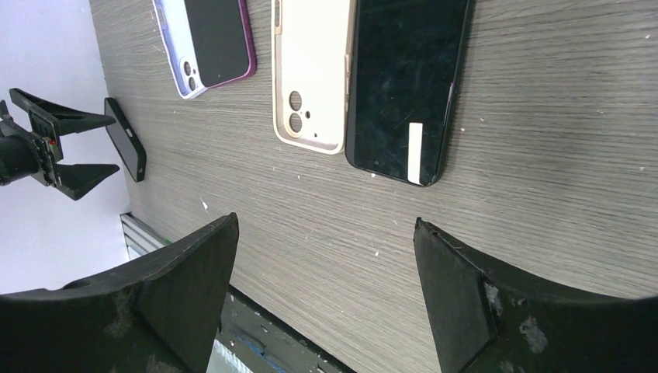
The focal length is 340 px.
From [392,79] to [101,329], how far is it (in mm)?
186

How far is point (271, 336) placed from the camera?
0.394 metres

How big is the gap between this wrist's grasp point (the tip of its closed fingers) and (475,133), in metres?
0.101

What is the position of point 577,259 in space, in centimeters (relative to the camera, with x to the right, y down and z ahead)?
(12.3, 3.5, 16.5)

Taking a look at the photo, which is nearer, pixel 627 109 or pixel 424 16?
pixel 627 109

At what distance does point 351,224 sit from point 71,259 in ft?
2.279

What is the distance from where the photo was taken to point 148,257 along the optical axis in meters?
0.097

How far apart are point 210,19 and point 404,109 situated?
21.7cm

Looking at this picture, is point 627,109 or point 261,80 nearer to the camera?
point 627,109

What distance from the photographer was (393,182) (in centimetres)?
23.0

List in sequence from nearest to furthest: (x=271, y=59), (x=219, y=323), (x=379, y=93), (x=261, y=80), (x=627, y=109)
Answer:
(x=627, y=109) < (x=379, y=93) < (x=271, y=59) < (x=261, y=80) < (x=219, y=323)

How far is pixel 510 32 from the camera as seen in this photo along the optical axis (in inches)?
6.38

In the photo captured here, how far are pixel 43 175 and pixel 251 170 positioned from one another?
0.333 meters

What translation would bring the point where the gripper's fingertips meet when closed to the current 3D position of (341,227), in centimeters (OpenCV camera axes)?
(1.1, 1.5, 12.4)

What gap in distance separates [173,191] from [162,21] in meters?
0.232

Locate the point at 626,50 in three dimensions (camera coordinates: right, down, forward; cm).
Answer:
(12.1, -5.6, 13.6)

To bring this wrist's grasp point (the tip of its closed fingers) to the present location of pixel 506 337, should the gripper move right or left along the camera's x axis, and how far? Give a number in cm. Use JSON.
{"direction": "right", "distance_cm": 4.1}

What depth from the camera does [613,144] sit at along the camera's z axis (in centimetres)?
14.6

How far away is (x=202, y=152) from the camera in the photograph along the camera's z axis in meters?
0.407

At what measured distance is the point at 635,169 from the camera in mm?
143

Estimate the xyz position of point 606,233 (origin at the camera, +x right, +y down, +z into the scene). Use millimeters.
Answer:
(129, 21, 155)

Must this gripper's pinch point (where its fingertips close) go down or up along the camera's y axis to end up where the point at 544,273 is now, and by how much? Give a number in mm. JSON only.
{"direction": "down", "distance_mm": 29}

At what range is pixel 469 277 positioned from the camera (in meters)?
0.090

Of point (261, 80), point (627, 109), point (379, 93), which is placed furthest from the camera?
point (261, 80)

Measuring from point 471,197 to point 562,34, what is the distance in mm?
90

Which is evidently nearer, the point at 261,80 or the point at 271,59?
the point at 271,59

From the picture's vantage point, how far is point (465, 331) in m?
0.092
